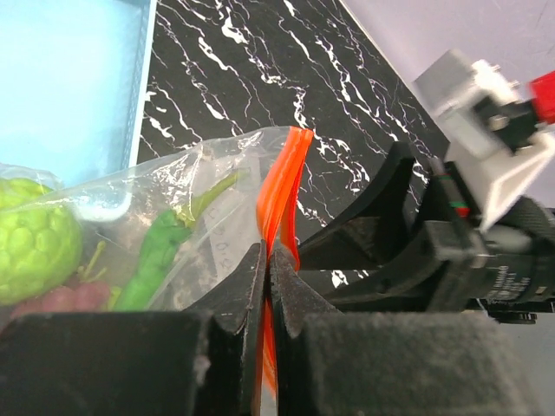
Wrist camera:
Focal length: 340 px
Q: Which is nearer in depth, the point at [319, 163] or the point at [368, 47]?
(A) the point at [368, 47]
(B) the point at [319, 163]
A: B
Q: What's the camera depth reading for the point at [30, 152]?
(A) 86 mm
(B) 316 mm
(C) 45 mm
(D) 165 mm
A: B
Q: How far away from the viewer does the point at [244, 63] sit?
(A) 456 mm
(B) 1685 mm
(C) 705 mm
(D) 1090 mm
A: A
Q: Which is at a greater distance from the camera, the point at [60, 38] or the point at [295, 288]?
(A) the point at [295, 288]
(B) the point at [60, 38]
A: B
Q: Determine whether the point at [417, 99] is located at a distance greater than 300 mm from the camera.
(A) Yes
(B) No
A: A
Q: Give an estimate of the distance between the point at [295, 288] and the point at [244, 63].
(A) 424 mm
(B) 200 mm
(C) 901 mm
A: A
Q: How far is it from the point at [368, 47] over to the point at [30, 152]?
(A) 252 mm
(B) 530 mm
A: B
